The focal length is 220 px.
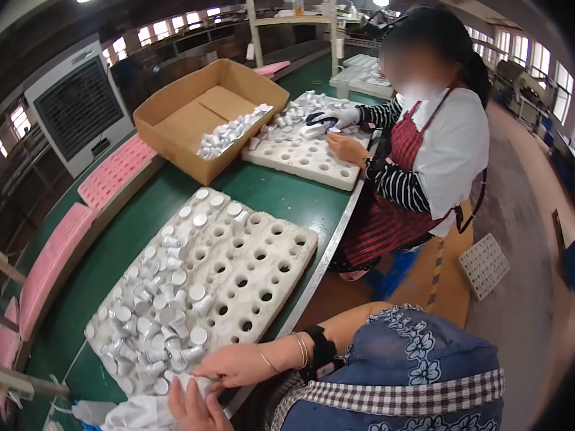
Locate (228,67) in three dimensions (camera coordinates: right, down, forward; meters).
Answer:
(-0.234, -0.624, 0.746)

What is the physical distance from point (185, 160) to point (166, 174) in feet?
0.62

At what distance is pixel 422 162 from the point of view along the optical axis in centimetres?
47.4

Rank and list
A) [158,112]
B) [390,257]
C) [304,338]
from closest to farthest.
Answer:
1. [304,338]
2. [158,112]
3. [390,257]

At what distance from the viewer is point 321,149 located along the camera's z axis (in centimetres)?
66.7

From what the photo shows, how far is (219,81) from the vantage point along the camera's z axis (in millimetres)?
807

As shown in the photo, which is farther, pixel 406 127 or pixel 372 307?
pixel 406 127

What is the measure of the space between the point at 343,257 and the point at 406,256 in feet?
1.06

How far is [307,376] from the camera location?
0.29m

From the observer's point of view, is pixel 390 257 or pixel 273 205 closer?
pixel 273 205

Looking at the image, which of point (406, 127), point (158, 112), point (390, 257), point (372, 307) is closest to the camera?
point (372, 307)

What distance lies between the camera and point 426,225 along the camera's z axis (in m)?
0.60

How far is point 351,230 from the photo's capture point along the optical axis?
0.69 metres

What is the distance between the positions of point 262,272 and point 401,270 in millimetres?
710

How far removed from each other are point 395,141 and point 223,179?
1.812 feet

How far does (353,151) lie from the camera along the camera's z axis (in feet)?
1.92

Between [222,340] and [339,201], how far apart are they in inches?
17.15

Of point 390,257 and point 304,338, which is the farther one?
point 390,257

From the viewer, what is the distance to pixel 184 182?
0.70 meters

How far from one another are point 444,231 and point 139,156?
118.1cm

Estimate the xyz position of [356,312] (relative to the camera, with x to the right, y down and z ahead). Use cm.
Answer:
(11.8, 16.0, 33.0)

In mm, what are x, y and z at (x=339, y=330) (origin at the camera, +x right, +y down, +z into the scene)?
(86, 183, 311)

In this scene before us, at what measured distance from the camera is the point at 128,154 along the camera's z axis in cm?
75.6
